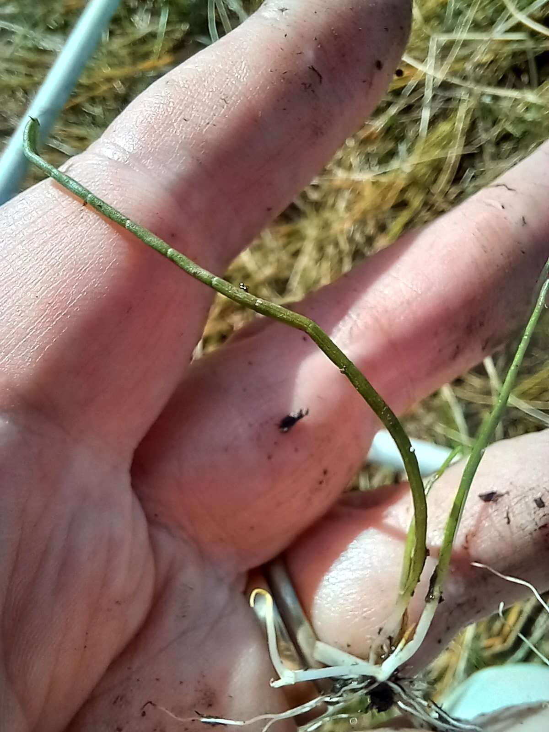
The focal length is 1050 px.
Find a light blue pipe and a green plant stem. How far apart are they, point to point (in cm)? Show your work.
Light blue pipe: at (395, 459), depth ≈ 26.6 cm
Green plant stem: at (280, 316), depth ≈ 17.2 cm
Offset across the image ≈ 4.3 cm
Depth offset = 26.6 - 17.2 = 9.4 cm
Straight-line distance = sqrt(offset across the image^2 + depth offset^2) = sqrt(4.3^2 + 9.4^2) = 10.3 cm
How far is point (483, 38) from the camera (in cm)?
29.8
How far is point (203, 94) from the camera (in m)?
0.200
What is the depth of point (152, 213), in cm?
19.3
